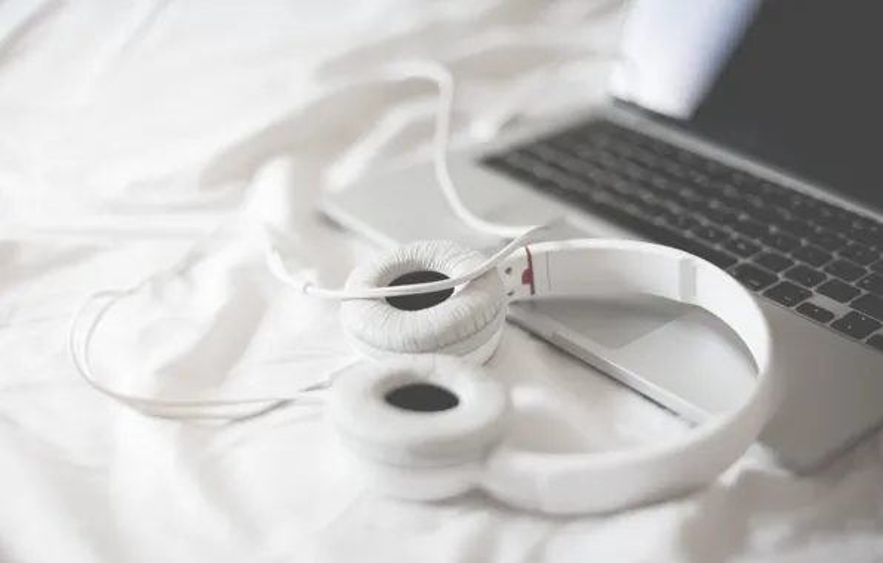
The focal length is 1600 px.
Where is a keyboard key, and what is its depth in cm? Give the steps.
Pixel: (837, 291)
Endpoints: (817, 288), (858, 294)
Size in the image = sqrt((858 - 817)^2 + (294 - 288)^2) = 41 px
Real size ≈ 1.7 cm
Distance = focal length * real size / size in the image = 1600 * 1.7 / 41 = 66.3 cm
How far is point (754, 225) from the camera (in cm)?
70.2
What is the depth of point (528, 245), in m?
0.658
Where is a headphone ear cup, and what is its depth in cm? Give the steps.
Pixel: (420, 422)
Endpoints: (329, 415), (507, 428)
Size in the image = sqrt((507 - 329)^2 + (428 - 415)^2) = 178 px
Real size ≈ 6.2 cm
Distance = focal length * real size / size in the image = 1600 * 6.2 / 178 = 55.7 cm
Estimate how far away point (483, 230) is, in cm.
71.9
